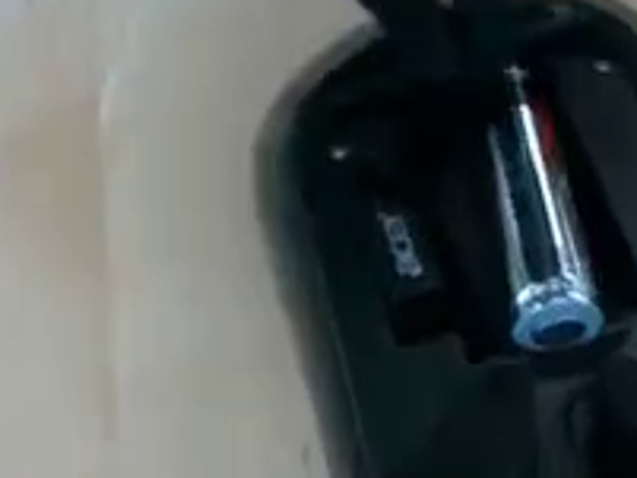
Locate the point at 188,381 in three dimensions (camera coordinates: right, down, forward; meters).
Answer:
(-0.018, 0.021, 0.156)

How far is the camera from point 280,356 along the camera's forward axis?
0.506ft

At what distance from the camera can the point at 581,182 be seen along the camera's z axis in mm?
120

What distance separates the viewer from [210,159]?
0.164 metres

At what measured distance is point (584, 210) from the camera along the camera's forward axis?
4.70 inches

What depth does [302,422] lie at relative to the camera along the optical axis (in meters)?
0.151

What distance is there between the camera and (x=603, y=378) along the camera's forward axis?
0.096 meters

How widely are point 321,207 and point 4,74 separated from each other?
0.250 feet

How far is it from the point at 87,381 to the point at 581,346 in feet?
0.261

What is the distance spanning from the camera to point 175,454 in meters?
0.153

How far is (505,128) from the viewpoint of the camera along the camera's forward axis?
0.120m

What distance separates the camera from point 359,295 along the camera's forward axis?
117 millimetres

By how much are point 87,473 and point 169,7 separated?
0.243ft

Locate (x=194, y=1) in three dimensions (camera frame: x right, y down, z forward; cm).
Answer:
(-1.9, -3.9, 17.1)

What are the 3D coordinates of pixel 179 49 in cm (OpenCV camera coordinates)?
(-2.2, -3.1, 17.0)

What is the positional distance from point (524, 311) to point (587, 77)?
0.032 metres
